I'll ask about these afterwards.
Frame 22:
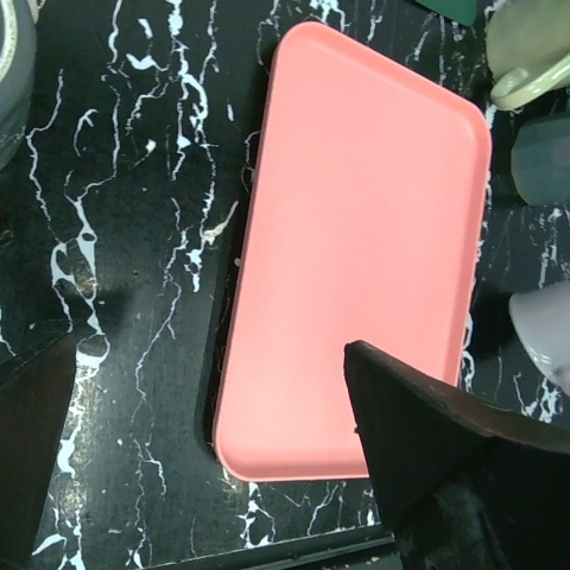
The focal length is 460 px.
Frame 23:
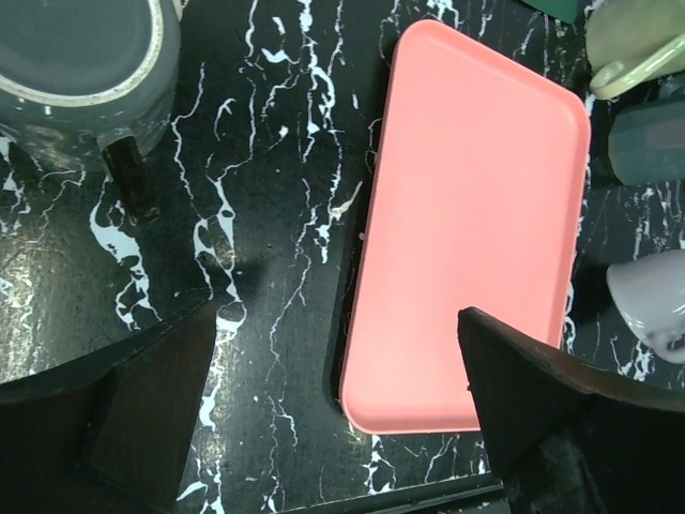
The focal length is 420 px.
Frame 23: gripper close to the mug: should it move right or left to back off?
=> left
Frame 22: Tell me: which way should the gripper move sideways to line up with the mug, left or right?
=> right
